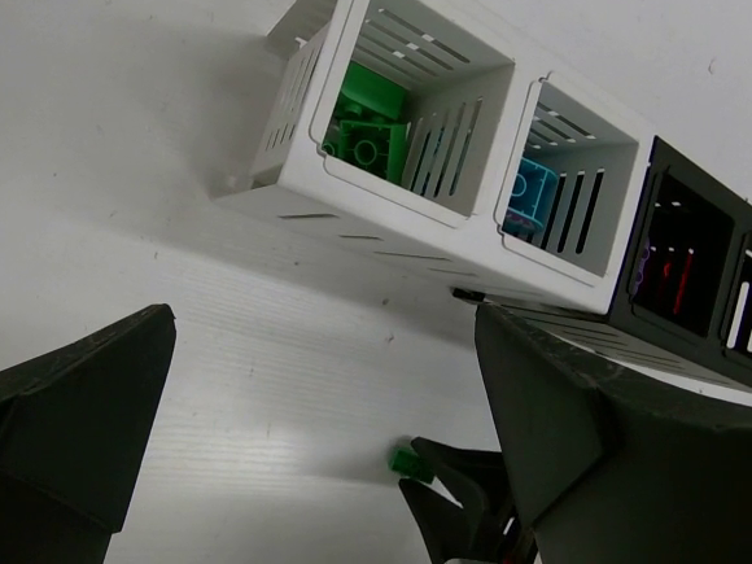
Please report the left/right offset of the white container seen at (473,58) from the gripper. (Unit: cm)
Right by 6.7 cm
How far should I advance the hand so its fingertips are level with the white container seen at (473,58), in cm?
Roughly 13.6 cm
